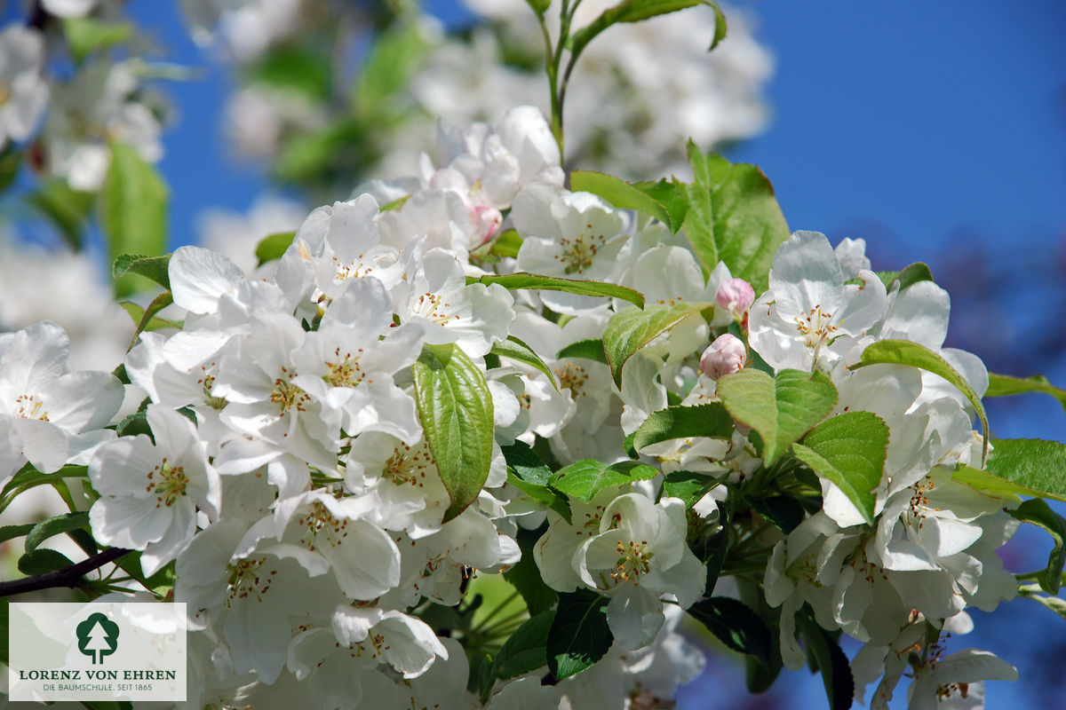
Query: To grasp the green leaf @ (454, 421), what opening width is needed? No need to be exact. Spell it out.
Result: two centimetres
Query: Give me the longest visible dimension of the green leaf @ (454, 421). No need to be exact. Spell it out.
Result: five centimetres
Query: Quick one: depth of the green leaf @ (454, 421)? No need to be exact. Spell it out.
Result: forty-five centimetres
